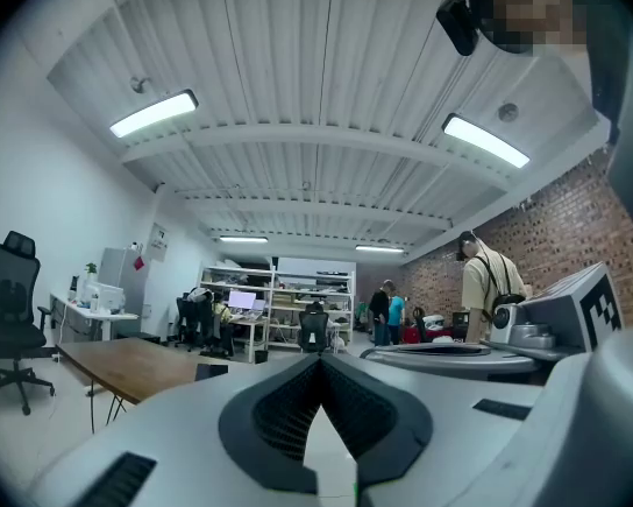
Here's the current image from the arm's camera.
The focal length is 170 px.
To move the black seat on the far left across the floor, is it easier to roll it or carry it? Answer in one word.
Roll
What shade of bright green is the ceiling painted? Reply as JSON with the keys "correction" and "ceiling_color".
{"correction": "The ceiling is not bright green.", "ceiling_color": "white"}
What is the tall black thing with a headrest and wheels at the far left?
An office chair
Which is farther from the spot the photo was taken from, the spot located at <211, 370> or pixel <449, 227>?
pixel <449, 227>
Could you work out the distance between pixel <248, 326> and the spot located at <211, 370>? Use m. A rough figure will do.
4.0 meters
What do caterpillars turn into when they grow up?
Butterflies or moths
